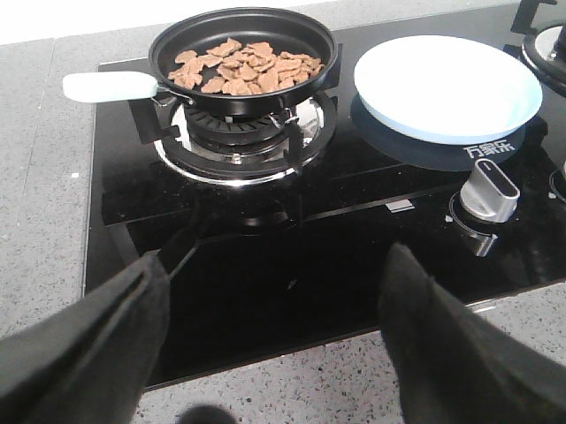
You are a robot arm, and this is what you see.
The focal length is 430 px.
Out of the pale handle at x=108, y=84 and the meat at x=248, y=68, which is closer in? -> The pale handle
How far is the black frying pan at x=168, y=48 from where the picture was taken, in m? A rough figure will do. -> 0.40 m
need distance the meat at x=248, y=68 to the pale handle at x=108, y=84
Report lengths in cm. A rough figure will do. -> 13 cm
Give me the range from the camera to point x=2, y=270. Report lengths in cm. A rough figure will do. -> 33 cm
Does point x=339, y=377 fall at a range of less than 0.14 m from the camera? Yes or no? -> No
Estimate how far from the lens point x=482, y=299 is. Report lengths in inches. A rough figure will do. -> 12 in
